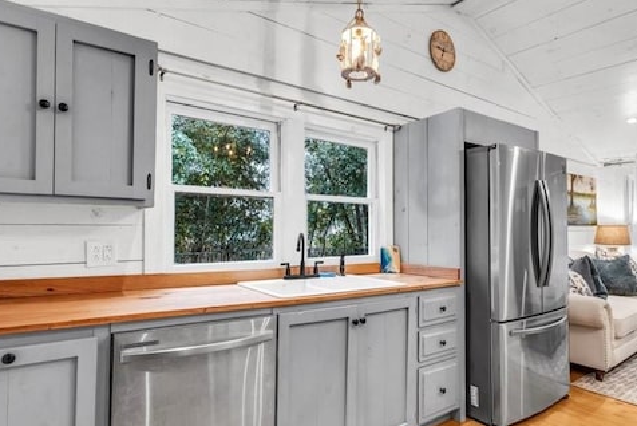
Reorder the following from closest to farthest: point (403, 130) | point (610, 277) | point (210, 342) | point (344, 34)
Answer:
point (210, 342) → point (344, 34) → point (403, 130) → point (610, 277)

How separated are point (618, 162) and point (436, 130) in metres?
4.43

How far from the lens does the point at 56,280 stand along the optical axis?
184 cm

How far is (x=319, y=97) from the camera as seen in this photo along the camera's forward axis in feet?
9.12

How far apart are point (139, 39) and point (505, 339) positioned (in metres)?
2.56

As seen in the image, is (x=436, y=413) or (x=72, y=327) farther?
(x=436, y=413)

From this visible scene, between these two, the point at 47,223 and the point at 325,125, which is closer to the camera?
the point at 47,223

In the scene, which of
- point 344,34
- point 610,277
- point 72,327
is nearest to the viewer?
point 72,327

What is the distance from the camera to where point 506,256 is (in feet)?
8.22

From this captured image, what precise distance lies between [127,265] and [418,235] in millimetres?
1901

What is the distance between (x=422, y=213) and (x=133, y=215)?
1.87 m

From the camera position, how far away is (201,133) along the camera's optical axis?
2.42 meters

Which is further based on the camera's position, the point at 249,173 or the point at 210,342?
the point at 249,173

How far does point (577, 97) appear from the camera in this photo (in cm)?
437

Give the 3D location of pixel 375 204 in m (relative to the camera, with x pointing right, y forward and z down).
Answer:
(0.44, 3.13, -0.06)

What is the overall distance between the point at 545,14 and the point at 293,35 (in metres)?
2.29

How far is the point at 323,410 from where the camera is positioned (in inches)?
76.0

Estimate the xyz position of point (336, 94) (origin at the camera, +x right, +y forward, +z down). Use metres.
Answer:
(0.13, 2.85, -0.81)

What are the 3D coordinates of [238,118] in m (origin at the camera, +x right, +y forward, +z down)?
(-0.49, 2.54, -0.58)

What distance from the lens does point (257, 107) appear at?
2.52 m

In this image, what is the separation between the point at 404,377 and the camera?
2.27 meters

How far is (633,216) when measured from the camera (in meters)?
5.51

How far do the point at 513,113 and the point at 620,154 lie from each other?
8.30 feet
